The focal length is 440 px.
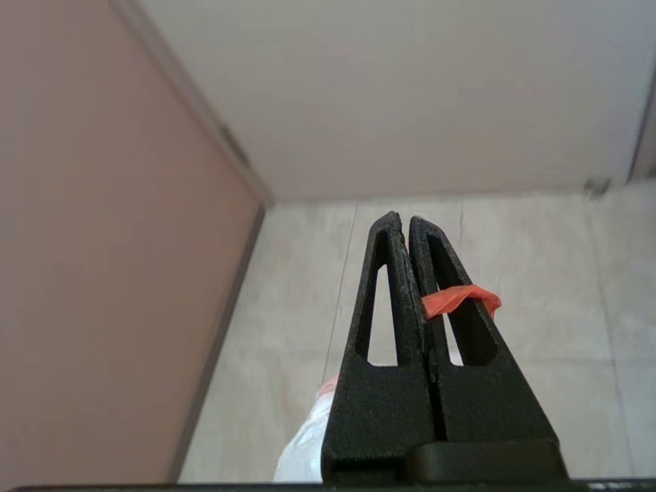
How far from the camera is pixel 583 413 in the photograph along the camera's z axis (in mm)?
756

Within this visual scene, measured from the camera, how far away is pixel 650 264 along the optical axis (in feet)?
2.87

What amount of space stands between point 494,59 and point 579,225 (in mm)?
443

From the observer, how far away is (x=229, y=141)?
4.082ft

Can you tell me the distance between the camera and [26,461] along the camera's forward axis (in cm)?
73.8

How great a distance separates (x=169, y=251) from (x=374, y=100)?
1.953 feet

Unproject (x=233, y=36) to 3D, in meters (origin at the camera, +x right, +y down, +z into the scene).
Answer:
(-0.208, -0.465, 0.994)

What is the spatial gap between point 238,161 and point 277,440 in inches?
29.71

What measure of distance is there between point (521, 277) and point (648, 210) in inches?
13.43

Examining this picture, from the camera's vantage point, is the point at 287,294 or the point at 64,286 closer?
the point at 64,286

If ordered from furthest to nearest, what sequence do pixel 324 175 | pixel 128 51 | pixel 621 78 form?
pixel 324 175 > pixel 128 51 > pixel 621 78

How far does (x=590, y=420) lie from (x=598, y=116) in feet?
2.06

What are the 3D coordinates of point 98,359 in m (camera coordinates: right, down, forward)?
(-0.433, 0.217, 0.872)

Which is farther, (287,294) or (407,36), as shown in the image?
(287,294)

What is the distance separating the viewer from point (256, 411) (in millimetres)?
1048

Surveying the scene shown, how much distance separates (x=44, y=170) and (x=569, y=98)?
1.03 meters

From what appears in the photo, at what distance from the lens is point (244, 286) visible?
1.28 meters

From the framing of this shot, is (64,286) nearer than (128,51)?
Yes

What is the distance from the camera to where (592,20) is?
0.76 metres

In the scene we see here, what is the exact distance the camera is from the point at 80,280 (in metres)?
0.85

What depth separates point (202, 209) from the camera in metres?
1.18

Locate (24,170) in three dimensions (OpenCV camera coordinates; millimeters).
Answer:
(-507, -127, 781)

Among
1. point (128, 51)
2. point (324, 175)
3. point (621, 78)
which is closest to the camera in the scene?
point (621, 78)
